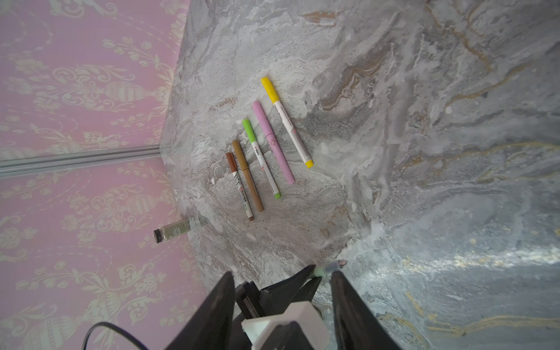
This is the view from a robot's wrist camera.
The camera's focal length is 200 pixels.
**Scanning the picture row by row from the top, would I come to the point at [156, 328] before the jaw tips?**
no

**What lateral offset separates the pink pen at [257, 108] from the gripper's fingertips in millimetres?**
34 mm left

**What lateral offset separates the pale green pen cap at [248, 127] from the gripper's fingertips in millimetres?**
55 mm left

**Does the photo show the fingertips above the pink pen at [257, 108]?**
no

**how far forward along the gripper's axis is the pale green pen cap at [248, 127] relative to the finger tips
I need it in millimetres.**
276 mm

